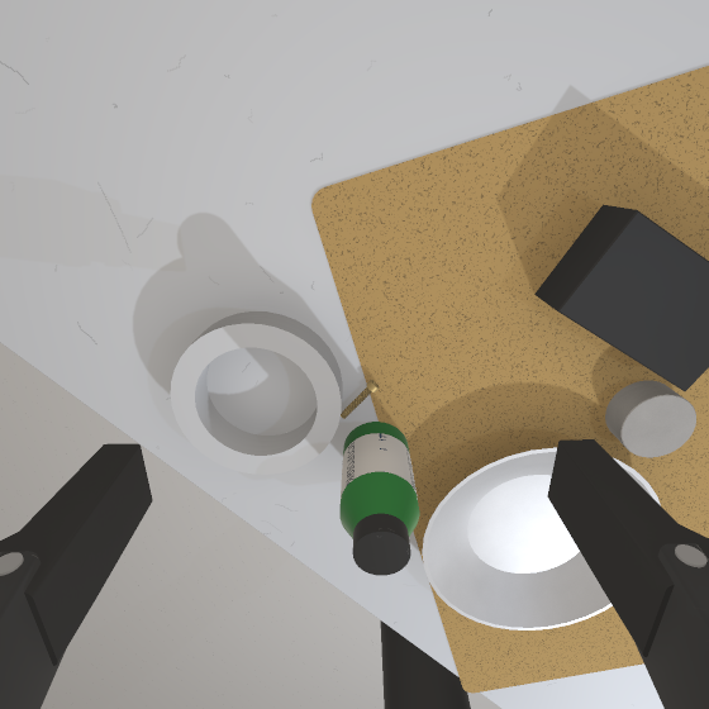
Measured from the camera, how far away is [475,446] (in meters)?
0.321

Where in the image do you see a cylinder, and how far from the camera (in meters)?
(650, 418), 0.286 meters

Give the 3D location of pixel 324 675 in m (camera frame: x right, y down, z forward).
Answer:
(-0.087, 0.941, 1.339)

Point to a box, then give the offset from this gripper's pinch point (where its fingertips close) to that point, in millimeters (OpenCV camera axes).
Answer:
[637,293], offset (150, -63, 121)

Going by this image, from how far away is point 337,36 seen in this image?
23.0 cm

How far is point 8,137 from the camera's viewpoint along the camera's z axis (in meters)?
0.250

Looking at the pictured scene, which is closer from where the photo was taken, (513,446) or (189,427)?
(189,427)

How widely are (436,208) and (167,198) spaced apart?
0.503ft

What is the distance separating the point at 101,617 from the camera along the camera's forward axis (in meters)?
1.257

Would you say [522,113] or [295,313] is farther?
[295,313]

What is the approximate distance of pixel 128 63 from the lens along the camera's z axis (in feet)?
0.774

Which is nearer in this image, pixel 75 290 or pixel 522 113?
pixel 522 113

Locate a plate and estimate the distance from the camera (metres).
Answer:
(512, 548), 0.351 metres

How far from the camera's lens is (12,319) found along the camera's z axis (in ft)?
0.950

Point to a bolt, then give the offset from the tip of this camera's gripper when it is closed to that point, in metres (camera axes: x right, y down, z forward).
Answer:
(360, 398), offset (0.005, -0.002, 0.180)

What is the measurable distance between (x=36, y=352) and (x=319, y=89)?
242 millimetres

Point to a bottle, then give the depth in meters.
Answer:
(379, 498), 0.248 meters

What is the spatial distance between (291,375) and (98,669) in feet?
5.092

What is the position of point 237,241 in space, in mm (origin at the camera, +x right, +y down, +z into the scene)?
(-69, -67, 269)

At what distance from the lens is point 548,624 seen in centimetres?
35.3

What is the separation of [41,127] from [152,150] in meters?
0.060

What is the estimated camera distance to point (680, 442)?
0.293 metres
